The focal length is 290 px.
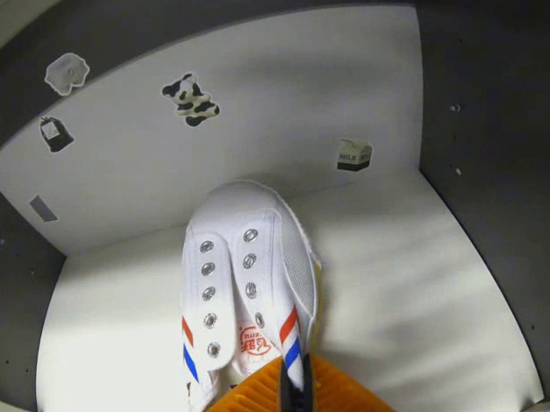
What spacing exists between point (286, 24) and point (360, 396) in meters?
0.259

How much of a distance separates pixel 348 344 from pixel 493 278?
0.454ft

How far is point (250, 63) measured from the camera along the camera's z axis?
0.193 meters

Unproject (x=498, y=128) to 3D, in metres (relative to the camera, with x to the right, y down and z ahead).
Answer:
(0.145, -0.063, 0.134)

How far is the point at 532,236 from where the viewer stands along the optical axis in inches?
4.74

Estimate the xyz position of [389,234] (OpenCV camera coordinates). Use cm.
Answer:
(10.3, 2.8, 23.6)

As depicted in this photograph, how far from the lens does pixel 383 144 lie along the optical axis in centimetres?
26.5

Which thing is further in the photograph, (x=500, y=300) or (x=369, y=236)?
(x=369, y=236)

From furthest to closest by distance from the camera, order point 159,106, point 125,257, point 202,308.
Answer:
point 125,257
point 159,106
point 202,308

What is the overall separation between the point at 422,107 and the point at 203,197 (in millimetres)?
248

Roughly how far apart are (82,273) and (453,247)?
43.6 centimetres

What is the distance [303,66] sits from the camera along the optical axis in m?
0.199

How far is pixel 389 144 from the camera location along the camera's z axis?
0.266m

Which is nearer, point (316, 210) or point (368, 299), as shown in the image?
point (368, 299)

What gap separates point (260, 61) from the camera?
193 mm

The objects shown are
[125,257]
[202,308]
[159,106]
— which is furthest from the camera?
[125,257]

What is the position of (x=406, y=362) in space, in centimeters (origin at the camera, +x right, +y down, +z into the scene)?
(8.9, 12.0, 14.8)

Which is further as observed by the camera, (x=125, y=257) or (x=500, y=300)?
(x=125, y=257)

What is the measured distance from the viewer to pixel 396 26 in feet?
0.559

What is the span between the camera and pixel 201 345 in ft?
0.442

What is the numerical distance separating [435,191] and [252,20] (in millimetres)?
253

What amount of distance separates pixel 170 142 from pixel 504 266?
30.5 centimetres

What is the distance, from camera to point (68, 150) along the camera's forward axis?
21.7 cm
